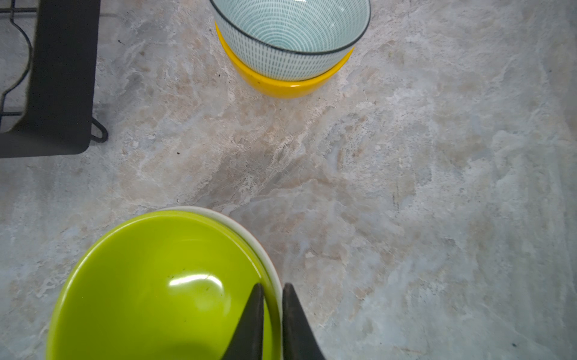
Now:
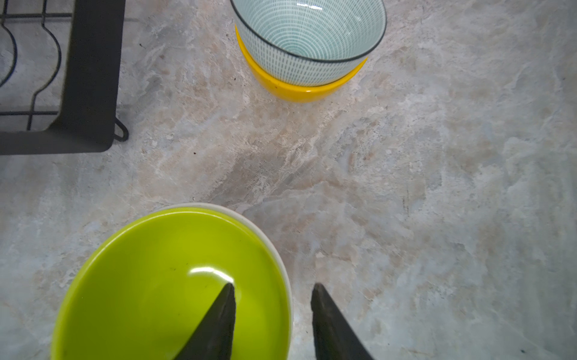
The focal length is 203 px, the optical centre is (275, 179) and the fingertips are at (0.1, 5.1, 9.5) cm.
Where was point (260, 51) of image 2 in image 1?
[242, 46]
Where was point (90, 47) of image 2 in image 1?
[59, 43]
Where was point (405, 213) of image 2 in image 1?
[396, 210]
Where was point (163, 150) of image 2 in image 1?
[144, 151]
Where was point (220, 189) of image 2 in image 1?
[205, 190]
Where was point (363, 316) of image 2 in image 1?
[354, 315]
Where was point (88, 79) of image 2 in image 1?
[59, 77]
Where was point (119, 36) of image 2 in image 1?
[94, 32]
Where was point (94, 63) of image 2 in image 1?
[65, 60]
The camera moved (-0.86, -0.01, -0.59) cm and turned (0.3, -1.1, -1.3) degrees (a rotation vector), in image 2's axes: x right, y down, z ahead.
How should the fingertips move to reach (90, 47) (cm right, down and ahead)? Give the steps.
Match in image 1: (59, 43)
Lens distortion: small
Corrected for the turn = (59, 43) rotated by (-0.3, 1.1, 1.3) degrees = (71, 42)
Disparity in x = 71 - 90 = -19 px
Pixels from centre = 71 - 275 = -204 px
Depth = (focal length * move right - pixels from centre * move ahead) / disparity = (203 * (-0.86) - (-204) * (-0.59)) / (-19) = (-174.58 - 120.36) / (-19) = -294.94 / (-19) = 15.5 cm
Right of the camera ~ -14.2 cm
Down from the camera ~ -9.5 cm
Offset = (right, down, depth) - fingertips = (-14.2, -9.5, 15.5) - (0.1, 5.1, 9.5) = (-14.3, -14.6, 6.0) cm
Between the fingers? no
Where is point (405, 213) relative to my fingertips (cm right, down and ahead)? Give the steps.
Match in image 1: (396, 210)
Lens distortion: small
Corrected for the turn = (396, 210) rotated by (-0.3, 1.1, 1.3) degrees = (401, 214)
Disparity in x = 401 - 405 = -4 px, too small to triangulate
Estimated depth ~ 20.8 cm
Right of the camera ~ 13.4 cm
Down from the camera ~ 3.3 cm
Offset = (right, down, depth) - fingertips = (13.4, 3.3, 20.8) - (0.1, 5.1, 9.5) = (13.3, -1.8, 11.3) cm
Between the fingers? no
